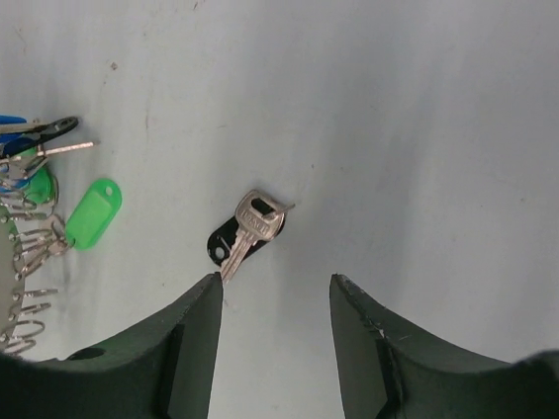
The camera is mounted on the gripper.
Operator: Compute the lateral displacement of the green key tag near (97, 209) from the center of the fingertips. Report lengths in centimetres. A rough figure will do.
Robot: 11 cm to the left
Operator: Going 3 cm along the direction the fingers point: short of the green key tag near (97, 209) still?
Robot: Yes
